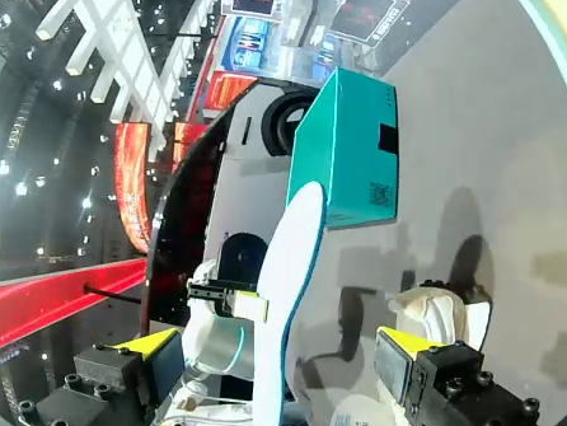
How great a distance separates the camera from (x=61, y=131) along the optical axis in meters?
4.088

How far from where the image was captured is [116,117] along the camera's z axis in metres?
5.633

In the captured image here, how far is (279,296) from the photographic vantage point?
22.2cm

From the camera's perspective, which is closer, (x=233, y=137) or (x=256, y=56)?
(x=233, y=137)

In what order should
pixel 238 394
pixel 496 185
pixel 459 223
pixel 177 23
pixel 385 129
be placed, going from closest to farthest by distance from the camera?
pixel 496 185
pixel 459 223
pixel 385 129
pixel 238 394
pixel 177 23

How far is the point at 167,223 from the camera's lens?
2.630 m

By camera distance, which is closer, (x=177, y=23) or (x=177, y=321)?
(x=177, y=321)

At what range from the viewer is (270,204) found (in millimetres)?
2784

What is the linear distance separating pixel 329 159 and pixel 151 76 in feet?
23.907

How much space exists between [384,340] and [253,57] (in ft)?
24.418

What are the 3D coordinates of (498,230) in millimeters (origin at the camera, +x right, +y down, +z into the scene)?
(255, 14, 244)

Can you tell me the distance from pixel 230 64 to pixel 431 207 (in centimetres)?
707.4

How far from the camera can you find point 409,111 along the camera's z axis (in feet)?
1.520

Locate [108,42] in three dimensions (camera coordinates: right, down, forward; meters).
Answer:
(-4.038, -4.155, 4.415)

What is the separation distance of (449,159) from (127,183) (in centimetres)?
677.3

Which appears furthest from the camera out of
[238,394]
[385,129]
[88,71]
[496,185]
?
[88,71]

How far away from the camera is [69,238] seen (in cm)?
464.1

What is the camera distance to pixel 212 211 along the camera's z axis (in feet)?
8.724

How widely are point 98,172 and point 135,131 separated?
135.5cm

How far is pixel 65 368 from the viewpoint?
3961mm

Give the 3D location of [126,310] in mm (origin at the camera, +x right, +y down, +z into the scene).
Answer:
(-3766, 2264, 5353)

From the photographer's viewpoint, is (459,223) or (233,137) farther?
(233,137)

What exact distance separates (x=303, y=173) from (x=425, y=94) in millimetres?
473
